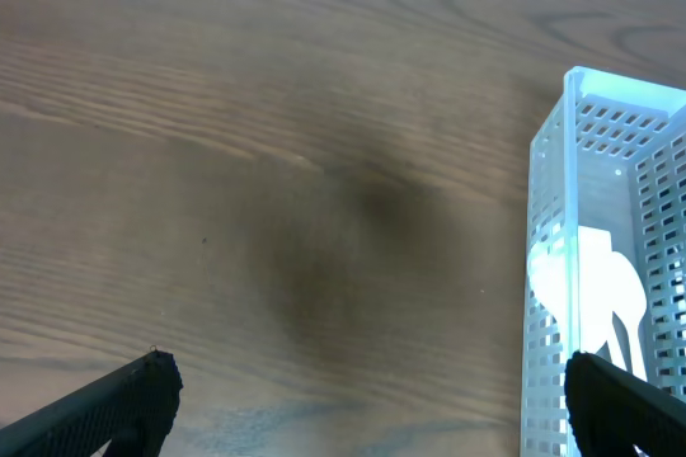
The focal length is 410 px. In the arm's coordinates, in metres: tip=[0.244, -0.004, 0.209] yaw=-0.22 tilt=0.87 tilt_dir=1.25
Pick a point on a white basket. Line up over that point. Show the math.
White basket: at (632, 175)
Where the gripper would land: (326, 394)
Offset right in the picture ≈ 0.282 m
Offset up in the picture ≈ 0.198 m
Picture right, in the arm's axes = (cos(yaw), sin(yaw)) = (cos(-0.22), sin(-0.22)) = (0.976, -0.218)
Picture up, in the arm's axes = (-sin(yaw), cos(yaw)) = (0.218, 0.976)
Move = offset right × picture right + offset up × picture up = 0.282 × (0.976, -0.218) + 0.198 × (0.218, 0.976) = (0.318, 0.132) m
Goal = tip + move = (0.244, -0.004) + (0.318, 0.132) = (0.562, 0.128) m
Distance to move = √(0.318² + 0.132²) = 0.344 m
Lined up before the move (within 0.02 m)? 0.344 ≥ 0.02, so no
